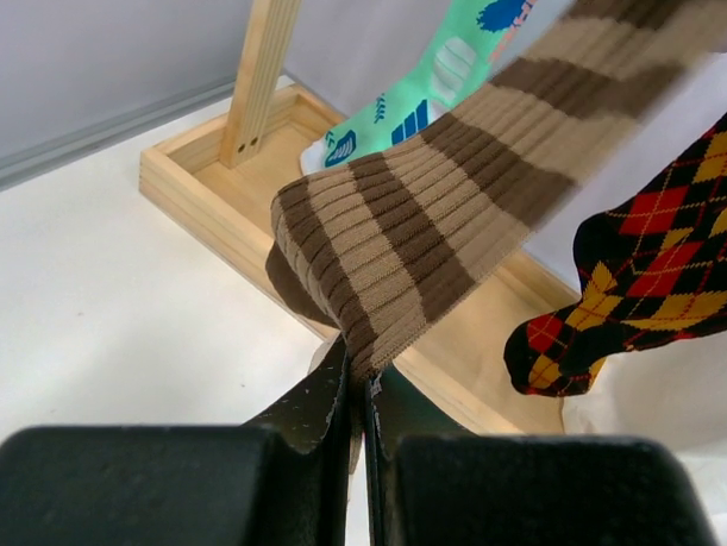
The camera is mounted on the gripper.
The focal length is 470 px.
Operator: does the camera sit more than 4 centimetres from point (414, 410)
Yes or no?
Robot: yes
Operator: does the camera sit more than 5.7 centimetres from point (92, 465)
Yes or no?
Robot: no
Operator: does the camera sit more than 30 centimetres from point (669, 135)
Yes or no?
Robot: yes
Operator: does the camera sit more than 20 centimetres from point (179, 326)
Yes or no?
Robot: yes
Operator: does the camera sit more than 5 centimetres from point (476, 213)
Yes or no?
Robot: yes
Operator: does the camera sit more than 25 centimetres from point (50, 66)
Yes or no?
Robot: yes
